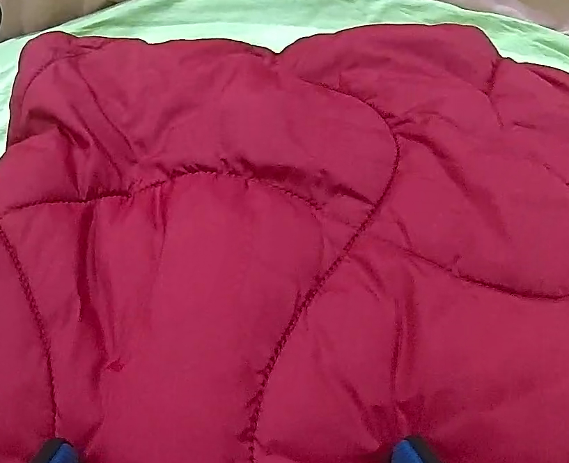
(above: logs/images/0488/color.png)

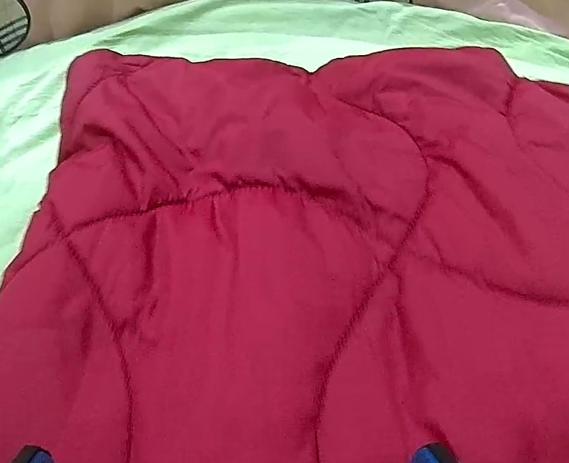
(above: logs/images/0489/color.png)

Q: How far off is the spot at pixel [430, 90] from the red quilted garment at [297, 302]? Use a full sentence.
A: The 3D distance between the red quilted garment at [297, 302] and the spot at pixel [430, 90] comes to 168 millimeters.
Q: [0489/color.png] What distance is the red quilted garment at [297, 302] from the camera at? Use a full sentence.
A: The photo places the red quilted garment at [297, 302] at a depth of 165 millimeters.
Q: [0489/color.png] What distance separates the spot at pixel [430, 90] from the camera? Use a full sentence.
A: The spot at pixel [430, 90] has a depth from the camera of 251 millimeters.
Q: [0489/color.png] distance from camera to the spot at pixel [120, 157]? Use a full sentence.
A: The spot at pixel [120, 157] has a depth from the camera of 218 millimeters.
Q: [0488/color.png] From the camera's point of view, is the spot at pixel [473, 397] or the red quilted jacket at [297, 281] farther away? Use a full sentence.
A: Of the pair the red quilted jacket at [297, 281] and the spot at pixel [473, 397], the one farther out is the red quilted jacket at [297, 281].
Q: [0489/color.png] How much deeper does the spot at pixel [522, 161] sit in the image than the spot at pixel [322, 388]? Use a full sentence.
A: The front-to-back separation from the spot at pixel [322, 388] back to the spot at pixel [522, 161] is 69 millimeters.
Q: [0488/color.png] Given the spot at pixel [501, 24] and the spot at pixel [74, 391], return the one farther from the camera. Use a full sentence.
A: Given the spot at pixel [501, 24] and the spot at pixel [74, 391], the farther one from the lens is the spot at pixel [501, 24].
